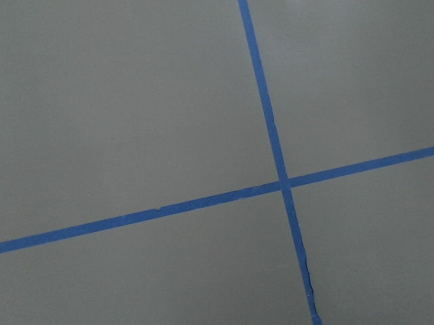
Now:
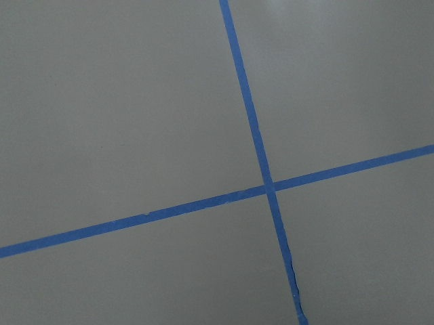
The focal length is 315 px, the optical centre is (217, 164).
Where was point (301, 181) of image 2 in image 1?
[317, 178]
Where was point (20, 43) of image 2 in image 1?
[29, 30]
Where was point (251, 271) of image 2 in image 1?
[265, 269]
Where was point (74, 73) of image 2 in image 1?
[84, 62]
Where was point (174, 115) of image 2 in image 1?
[187, 107]
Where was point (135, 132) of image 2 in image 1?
[147, 124]
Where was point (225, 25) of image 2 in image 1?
[241, 14]
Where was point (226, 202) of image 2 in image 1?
[240, 197]
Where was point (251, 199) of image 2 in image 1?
[266, 195]
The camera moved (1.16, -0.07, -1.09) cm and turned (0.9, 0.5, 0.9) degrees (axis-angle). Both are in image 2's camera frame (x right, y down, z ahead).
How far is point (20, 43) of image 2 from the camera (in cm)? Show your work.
Match in image 1: (29, 30)
Lens distortion: small
Corrected for the turn = (29, 30) rotated by (-0.9, -0.5, -0.9) degrees = (24, 38)
Disparity in y = 38 - 43 = -5 px, too small to triangulate
Estimated depth ~ 33.0 cm
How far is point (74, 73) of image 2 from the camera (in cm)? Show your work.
Match in image 1: (84, 62)
Lens distortion: small
Corrected for the turn = (84, 62) rotated by (-0.9, -0.5, -0.9) degrees = (80, 69)
Disparity in x = 80 - 74 = 6 px, too small to triangulate
Estimated depth ~ 33.3 cm
